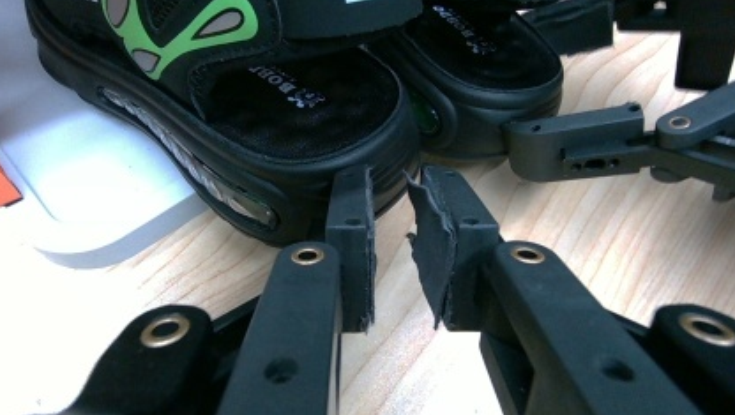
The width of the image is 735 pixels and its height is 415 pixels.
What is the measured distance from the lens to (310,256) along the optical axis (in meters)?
0.07

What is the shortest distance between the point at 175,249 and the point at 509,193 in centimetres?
13.5

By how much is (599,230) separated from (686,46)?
0.256 feet

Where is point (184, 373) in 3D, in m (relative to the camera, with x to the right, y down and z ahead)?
(-0.025, 0.023, 0.052)

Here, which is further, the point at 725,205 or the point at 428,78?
the point at 725,205

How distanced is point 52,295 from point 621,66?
305mm

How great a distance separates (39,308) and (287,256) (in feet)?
0.32

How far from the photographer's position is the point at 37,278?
4.67 inches

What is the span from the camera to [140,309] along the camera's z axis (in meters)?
0.12

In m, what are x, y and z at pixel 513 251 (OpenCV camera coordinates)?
(0.027, 0.008, 0.072)

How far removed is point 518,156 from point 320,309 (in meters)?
0.10

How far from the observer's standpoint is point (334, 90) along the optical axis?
0.358ft

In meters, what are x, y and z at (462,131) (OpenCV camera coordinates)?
(0.034, -0.027, 0.138)

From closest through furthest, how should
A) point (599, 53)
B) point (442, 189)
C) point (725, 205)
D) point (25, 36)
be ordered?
point (442, 189) → point (25, 36) → point (725, 205) → point (599, 53)

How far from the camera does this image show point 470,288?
79mm

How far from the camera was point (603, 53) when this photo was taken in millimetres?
242

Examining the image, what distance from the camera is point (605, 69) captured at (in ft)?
0.76

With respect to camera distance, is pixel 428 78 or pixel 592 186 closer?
pixel 428 78

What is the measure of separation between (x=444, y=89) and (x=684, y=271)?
130 millimetres

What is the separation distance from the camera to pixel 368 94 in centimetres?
10.9

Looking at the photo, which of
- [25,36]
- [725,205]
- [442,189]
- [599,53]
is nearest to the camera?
[442,189]

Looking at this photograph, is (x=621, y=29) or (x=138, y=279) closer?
(x=138, y=279)

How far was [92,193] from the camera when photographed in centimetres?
12.7
